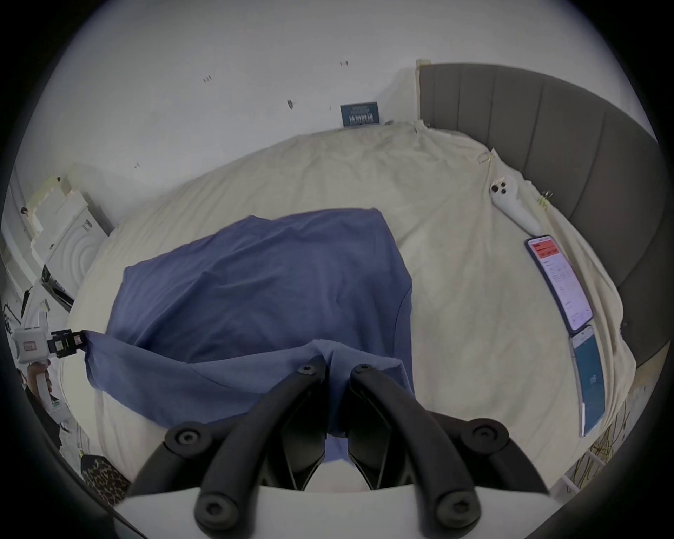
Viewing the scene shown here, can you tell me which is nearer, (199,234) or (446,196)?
(446,196)

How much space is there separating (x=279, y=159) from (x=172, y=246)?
42.7 cm

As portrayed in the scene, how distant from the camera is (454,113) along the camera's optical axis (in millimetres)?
450

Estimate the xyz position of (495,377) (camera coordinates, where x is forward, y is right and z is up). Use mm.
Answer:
(141, 160, -109)

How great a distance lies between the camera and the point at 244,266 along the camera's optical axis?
10.69 inches

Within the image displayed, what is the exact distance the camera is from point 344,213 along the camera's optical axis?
301mm

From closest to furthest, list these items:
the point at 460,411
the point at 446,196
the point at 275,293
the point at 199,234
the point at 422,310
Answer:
the point at 460,411
the point at 422,310
the point at 275,293
the point at 446,196
the point at 199,234

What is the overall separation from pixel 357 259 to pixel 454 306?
12.9 centimetres

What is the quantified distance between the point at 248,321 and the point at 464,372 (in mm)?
247

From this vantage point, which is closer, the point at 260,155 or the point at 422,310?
the point at 422,310

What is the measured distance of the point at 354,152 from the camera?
1.612ft

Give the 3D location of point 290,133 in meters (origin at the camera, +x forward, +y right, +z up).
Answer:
(0.789, -0.225, 0.652)

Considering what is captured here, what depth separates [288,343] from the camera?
0.201 meters

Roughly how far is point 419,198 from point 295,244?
8.72 inches

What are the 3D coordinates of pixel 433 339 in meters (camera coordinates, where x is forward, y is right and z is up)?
(0.182, 0.099, -0.072)

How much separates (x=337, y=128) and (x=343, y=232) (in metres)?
0.817

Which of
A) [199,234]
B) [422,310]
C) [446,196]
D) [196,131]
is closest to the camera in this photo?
[422,310]

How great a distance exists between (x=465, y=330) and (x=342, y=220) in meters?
0.220

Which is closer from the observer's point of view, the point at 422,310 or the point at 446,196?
the point at 422,310

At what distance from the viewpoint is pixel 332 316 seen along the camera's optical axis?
21.1cm

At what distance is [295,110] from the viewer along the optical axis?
0.710m

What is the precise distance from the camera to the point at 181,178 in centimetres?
81.7

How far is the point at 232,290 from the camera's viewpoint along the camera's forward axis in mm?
253
